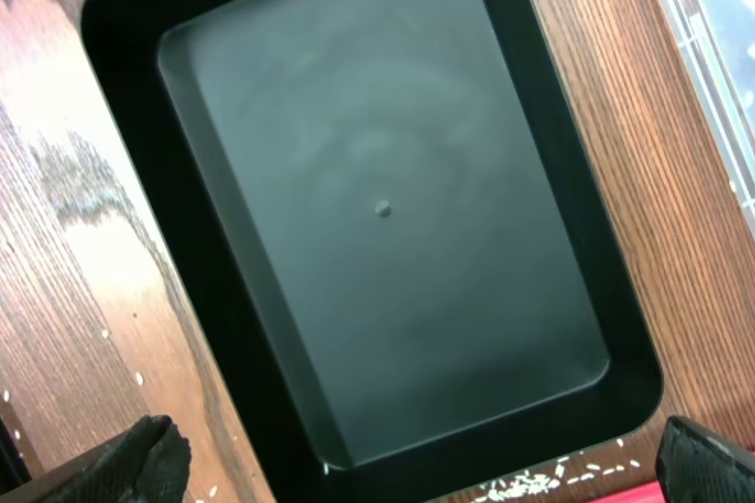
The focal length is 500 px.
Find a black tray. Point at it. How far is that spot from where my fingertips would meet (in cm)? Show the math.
Where the fingertips would meet: pixel (418, 442), depth ≈ 9.5 cm
Black tray: pixel (350, 132), depth ≈ 25.4 cm
Forward = object depth - fingertip depth = 25.4 - 9.5 = 15.9 cm
Right of the fingertips ≈ -3.7 cm
Down from the fingertips ≈ -10.3 cm
Total distance = √(forward² + right² + down²) = √(15.9² + (-3.7)² + (-10.3)²) = 19.3 cm
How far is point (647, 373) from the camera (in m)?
0.228
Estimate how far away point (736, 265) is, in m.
0.253
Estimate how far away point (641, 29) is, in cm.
24.3
